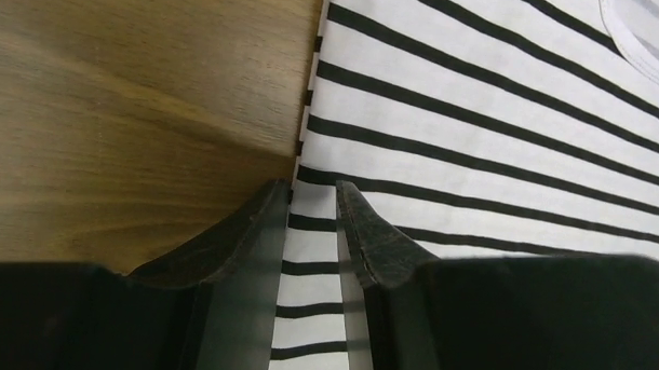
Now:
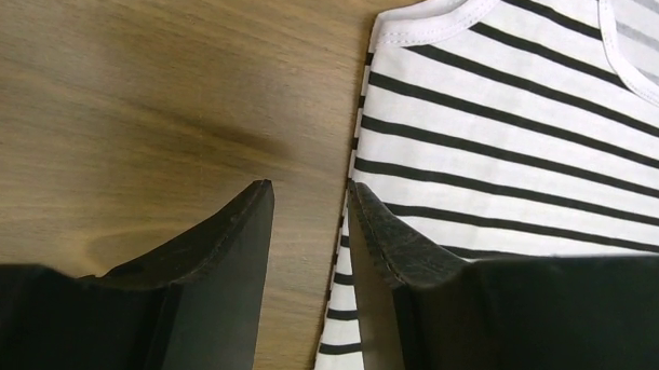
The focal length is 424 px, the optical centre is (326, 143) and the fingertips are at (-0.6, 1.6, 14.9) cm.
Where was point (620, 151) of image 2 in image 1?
[607, 126]
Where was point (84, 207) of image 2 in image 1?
out of view
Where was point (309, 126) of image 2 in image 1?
[249, 72]
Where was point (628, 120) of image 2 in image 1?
[618, 91]
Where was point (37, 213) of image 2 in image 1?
out of view
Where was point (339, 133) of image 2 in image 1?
[289, 82]
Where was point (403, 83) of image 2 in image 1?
[371, 21]
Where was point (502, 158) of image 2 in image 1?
[484, 126]
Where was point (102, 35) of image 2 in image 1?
out of view
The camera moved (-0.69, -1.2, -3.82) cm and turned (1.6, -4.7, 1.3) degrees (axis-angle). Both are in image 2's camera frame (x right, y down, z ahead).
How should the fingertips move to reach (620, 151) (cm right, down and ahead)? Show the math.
Match in image 1: (607, 126)
Lens distortion: small
With the camera's turn undone = (607, 126) rotated by (-1.6, 4.7, -1.3) degrees = (659, 130)
Disparity in x = 659 − 620 = 39 px
Pixels from centre = 659 − 326 = 333 px
Depth = (focal length × move right − pixels from centre × move ahead) ÷ disparity = (424 × (-0.69) − 333 × (-3.82)) ÷ 39 = (-292.56 − (-1272.06)) ÷ 39 = 979.5 ÷ 39 = 25.1 cm
Right of the camera ≈ 17.7 cm
Down from the camera ≈ 0.5 cm
From the fingertips = (right, down, depth) − fingertips = (17.7, 0.5, 25.1) − (-0.6, 1.6, 14.9) = (18.3, -1.1, 10.2) cm
Between the fingers? no
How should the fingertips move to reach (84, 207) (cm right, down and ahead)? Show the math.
Match in image 1: out of view, so can't triangulate
Estimated depth ≈ 15.4 cm
Right of the camera = (x − centre x) × depth ÷ focal length = (84 − 326) × 15.4 ÷ 424 = -8.8 cm
Down from the camera = (y − centre y) × depth ÷ focal length = (207 − 143) × 15.4 ÷ 424 = 2.3 cm
From the fingertips = (right, down, depth) − fingertips = (-8.8, 2.3, 15.4) − (-0.6, 1.6, 14.9) = (-8.2, 0.7, 0.5) cm
Between the fingers? no
